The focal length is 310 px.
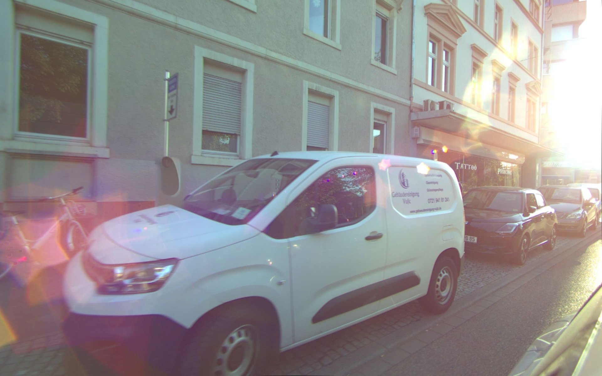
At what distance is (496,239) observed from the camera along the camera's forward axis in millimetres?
5850

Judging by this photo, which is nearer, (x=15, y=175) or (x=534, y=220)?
(x=15, y=175)

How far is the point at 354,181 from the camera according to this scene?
3130mm

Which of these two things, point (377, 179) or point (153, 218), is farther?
point (377, 179)

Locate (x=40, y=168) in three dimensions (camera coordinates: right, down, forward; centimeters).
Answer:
(-398, -24, 483)

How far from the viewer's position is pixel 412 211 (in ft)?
10.8

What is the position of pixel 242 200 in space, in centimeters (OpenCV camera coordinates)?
(-49, 14, 278)

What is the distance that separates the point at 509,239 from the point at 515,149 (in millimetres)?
15604

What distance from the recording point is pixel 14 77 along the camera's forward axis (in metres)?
4.61

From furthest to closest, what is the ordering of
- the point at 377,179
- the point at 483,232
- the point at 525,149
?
the point at 525,149 > the point at 483,232 > the point at 377,179

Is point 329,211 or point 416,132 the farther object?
point 416,132

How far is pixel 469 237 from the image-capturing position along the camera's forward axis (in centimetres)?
627

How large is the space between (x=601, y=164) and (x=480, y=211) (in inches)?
1928

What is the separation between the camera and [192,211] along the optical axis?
2.52 m

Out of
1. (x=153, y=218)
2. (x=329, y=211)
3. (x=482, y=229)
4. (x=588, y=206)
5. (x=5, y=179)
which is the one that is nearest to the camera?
(x=153, y=218)

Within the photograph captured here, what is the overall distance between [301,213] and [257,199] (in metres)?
1.48

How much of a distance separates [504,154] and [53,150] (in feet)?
65.3

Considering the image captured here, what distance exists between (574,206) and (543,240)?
13.9ft

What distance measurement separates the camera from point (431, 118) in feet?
37.3

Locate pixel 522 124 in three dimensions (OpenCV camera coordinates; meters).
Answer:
(14.34, -3.65, 19.82)

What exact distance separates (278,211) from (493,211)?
16.4 ft

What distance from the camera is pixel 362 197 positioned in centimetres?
295

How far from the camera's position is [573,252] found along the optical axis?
24.3 ft
